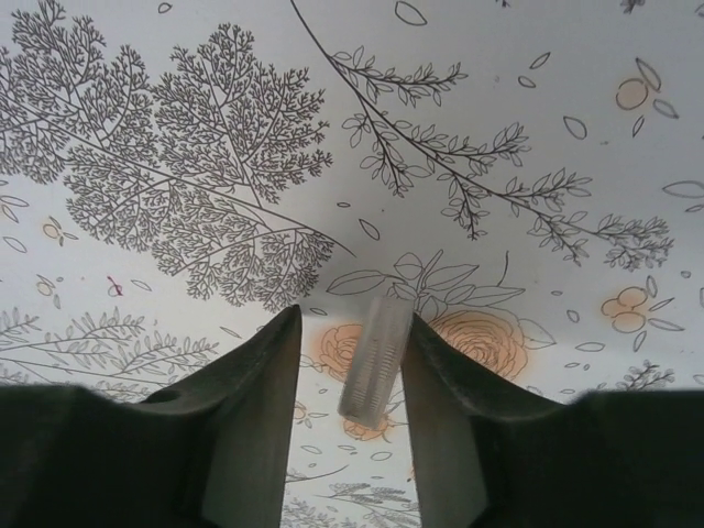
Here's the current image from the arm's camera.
Operator: does the cap at <372, 358> sit further than 60 mm away from the lens
(Y/N)
Robot: Y.
Operator: Are the camera and the spot at pixel <622, 479> less than 50 mm apart? (Y/N)
Robot: Y.
Operator: Tell me the distance from the camera to the spot at pixel <130, 250>. No need to be exact.
Robot: 152 mm.
Operator: Please determine how far apart the spot at pixel <622, 479> and the spot at pixel <481, 57> are. No need to be exact.
Robot: 103 mm.
